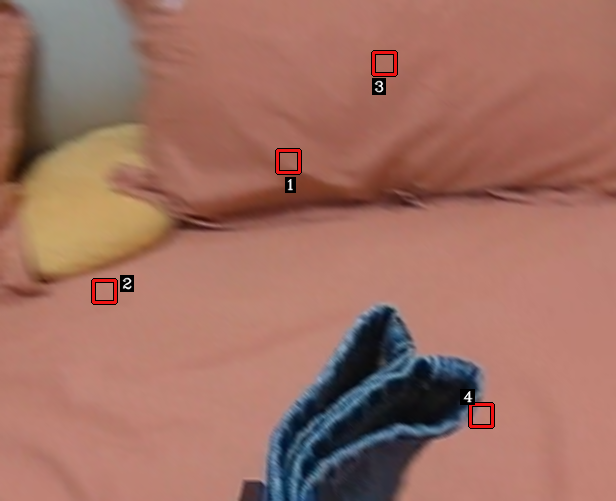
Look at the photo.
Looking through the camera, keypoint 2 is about 71.0 cm away.
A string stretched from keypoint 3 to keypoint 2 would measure 40.5 cm.
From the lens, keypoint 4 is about 50.3 cm away.
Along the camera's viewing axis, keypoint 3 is 68.9 cm out.
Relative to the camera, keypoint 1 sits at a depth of 71.6 cm.
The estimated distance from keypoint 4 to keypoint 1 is 35.6 cm.
